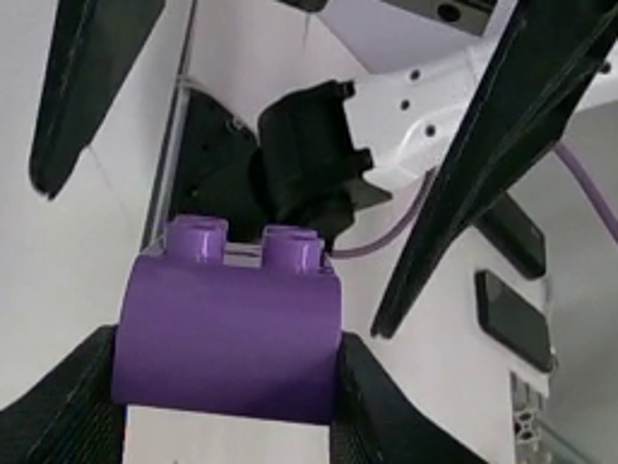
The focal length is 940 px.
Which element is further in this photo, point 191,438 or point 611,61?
point 191,438

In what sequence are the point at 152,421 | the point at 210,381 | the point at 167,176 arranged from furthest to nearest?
1. the point at 167,176
2. the point at 152,421
3. the point at 210,381

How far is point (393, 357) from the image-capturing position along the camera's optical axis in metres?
0.838

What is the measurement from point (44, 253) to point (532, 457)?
2.016 feet

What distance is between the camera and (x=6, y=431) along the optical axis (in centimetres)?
9.9

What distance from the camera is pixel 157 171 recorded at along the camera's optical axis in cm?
65.7

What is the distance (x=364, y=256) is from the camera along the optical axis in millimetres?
837

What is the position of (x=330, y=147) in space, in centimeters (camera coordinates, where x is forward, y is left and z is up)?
(56.7, -1.3, 5.0)

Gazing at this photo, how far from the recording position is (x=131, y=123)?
2.139 feet

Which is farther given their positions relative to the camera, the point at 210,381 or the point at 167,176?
the point at 167,176

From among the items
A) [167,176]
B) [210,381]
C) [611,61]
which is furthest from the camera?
[167,176]

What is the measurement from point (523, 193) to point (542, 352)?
0.232 meters

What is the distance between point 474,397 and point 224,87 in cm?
40.5

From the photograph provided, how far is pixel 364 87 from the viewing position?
0.569 meters

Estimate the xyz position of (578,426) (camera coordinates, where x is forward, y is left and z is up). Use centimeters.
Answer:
(179.0, -50.5, -36.6)

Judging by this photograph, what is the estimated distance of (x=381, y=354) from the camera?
2.682 ft

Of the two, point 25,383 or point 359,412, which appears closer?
point 359,412

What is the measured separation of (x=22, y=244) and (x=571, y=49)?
0.420 m

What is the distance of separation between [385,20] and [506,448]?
440 millimetres

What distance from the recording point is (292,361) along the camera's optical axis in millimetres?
128

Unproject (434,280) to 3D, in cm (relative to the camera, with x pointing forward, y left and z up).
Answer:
(94.3, -12.3, -4.8)

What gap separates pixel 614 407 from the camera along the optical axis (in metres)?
1.751

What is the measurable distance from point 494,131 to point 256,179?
1.415 ft
